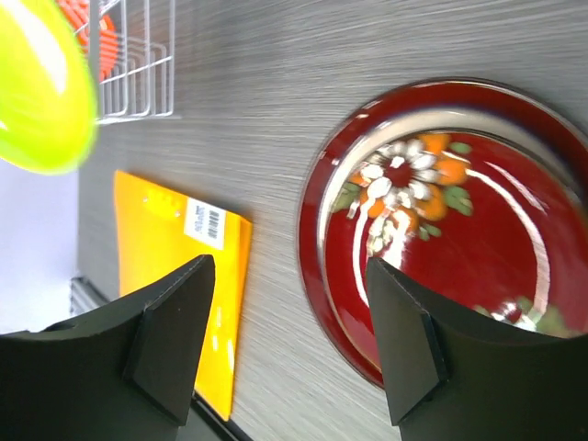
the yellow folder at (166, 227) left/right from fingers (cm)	left: 15.7
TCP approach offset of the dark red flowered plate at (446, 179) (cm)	6.8
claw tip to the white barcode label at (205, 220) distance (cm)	24.8
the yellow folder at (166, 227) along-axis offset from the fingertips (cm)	19.4
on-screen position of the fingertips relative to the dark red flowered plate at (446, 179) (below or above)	below
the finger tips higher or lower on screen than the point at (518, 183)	lower
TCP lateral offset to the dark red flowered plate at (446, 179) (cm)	right: 8.9
